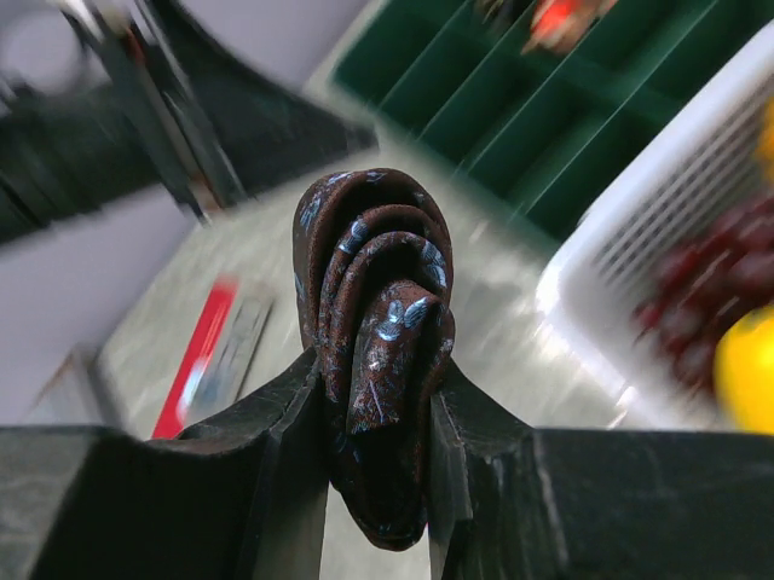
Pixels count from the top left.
Figure out the length of the fabric. (Unit: cm) Answer: 8.6 cm
Looking at the picture, what's the actual width of the fabric, in cm? Answer: 2.7 cm
what depth is the fabric at
(Unit: cm) Answer: 10.2 cm
